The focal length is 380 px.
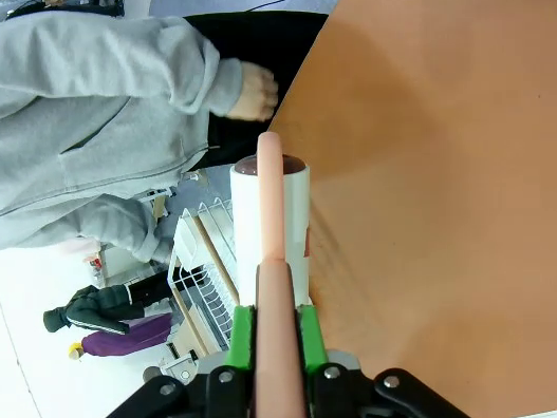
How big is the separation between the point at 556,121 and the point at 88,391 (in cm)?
523.6

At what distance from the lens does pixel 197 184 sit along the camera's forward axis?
3.23 m

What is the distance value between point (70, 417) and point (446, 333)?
5065 millimetres

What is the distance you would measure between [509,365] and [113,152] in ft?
2.14

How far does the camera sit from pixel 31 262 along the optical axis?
4403 millimetres

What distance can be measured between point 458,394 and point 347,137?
0.40 m

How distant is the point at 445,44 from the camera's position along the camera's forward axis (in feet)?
1.18

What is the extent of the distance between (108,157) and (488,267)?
1.876ft

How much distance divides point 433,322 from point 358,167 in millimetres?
237

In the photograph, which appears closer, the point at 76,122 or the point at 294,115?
the point at 76,122

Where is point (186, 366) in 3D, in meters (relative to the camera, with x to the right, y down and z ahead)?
(-0.583, 0.984, 2.223)

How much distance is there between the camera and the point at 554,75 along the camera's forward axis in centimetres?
27.1

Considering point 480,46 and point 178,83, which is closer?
point 480,46

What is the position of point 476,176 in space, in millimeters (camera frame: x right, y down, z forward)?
(212, -37, 375)

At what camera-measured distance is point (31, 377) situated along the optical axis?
3.82 metres

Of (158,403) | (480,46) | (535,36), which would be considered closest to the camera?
(158,403)

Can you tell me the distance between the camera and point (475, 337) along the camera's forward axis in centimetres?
41.9

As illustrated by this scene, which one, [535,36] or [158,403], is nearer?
[158,403]

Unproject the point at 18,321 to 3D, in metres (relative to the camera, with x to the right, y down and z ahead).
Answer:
(-3.398, 1.401, 4.032)

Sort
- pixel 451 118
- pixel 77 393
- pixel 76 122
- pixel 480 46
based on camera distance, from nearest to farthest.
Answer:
pixel 480 46, pixel 451 118, pixel 76 122, pixel 77 393

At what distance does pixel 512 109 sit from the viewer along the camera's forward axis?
318mm

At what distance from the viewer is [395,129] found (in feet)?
1.48

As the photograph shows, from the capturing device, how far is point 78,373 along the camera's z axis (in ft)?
13.55
